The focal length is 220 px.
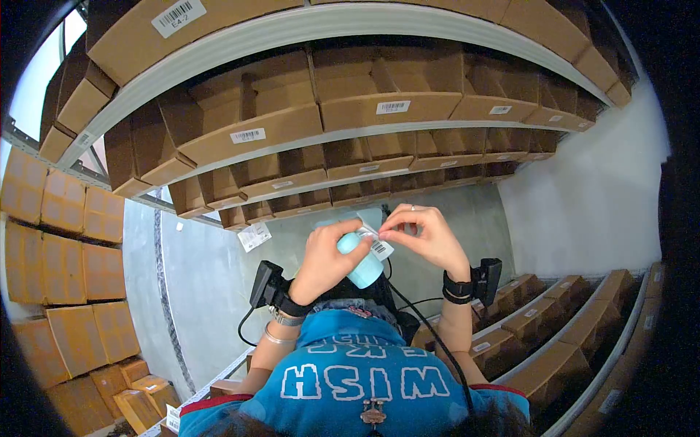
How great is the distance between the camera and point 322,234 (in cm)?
29.0

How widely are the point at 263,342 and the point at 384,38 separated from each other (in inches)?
25.82

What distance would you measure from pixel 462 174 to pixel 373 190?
641mm

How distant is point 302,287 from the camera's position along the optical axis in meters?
0.283

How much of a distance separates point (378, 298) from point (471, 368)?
288mm

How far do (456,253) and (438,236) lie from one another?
0.126ft

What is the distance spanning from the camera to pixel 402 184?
1.251 meters

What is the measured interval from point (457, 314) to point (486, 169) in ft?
4.546

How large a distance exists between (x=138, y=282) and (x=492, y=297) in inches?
100.24

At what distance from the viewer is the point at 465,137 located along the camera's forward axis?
78.1 centimetres

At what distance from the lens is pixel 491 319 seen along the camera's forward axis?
114.1 centimetres

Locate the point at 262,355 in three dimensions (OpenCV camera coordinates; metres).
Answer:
(-0.113, 0.223, 0.288)

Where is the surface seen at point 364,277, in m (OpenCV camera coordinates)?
(0.041, 0.088, 0.301)

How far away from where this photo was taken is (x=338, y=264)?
283 mm

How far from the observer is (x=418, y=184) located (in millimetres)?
1301

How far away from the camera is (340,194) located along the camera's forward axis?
123.3 cm

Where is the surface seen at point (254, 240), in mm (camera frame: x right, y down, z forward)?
(-549, 180, 1470)

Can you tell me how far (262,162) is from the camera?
86.9 cm
